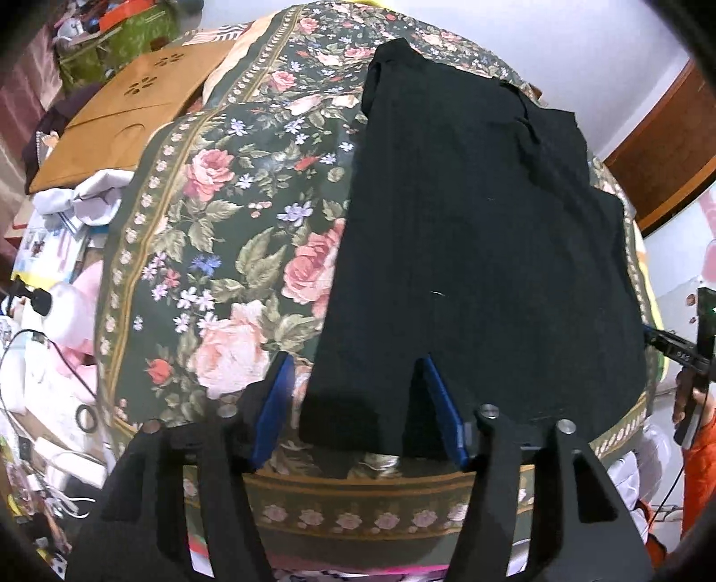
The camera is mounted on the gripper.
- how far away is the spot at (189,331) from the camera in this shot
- Approx. 14.3 cm.
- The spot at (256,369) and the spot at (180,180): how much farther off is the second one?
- Approx. 6.4 cm.
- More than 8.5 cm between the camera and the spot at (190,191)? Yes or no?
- Yes.
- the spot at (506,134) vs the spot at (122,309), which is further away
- The spot at (506,134).
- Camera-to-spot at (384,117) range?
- Approx. 18.9 cm.
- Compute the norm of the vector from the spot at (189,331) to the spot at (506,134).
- Approx. 28.7 cm.
